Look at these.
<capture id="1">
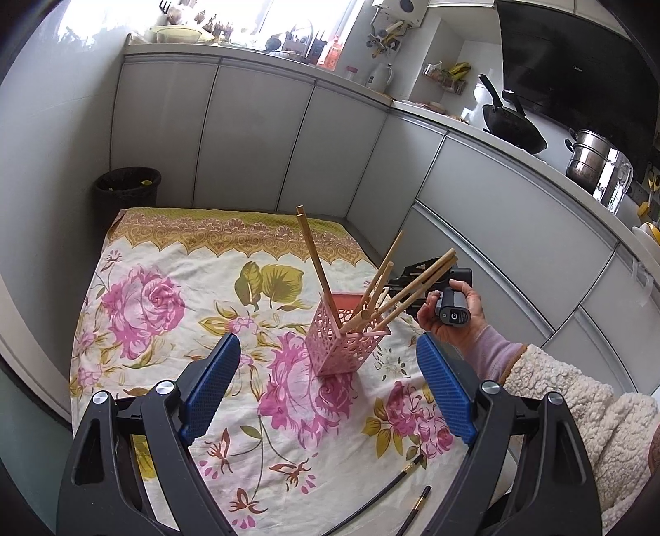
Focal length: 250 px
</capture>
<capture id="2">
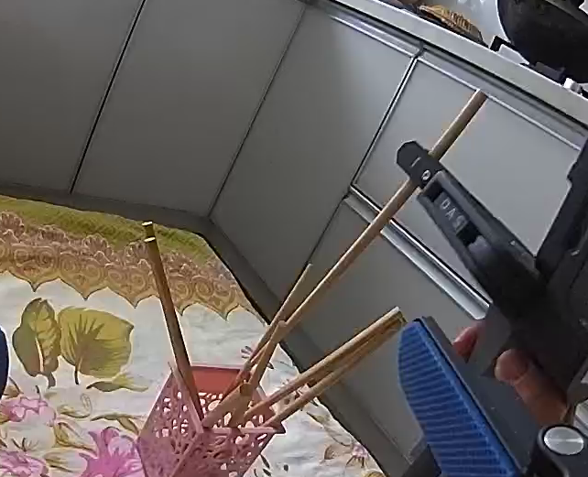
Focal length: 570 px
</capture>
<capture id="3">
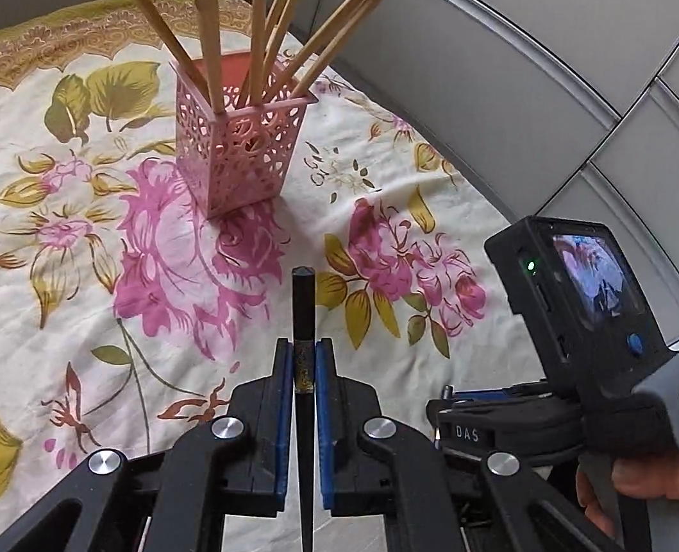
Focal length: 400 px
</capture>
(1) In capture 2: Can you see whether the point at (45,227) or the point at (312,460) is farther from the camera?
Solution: the point at (45,227)
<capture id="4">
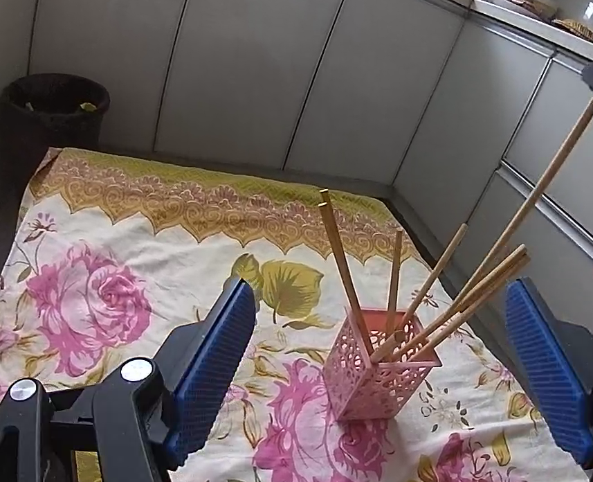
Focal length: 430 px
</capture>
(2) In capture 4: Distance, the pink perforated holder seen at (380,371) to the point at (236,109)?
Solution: 0.939 meters
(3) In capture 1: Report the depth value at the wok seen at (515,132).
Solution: 0.697 meters
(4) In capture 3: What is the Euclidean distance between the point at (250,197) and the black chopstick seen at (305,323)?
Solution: 0.205 meters
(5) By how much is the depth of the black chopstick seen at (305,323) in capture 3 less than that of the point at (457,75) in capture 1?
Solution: 0.974 meters
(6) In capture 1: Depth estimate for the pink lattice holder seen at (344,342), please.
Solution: 0.296 meters
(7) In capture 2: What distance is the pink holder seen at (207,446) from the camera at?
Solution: 0.401 meters
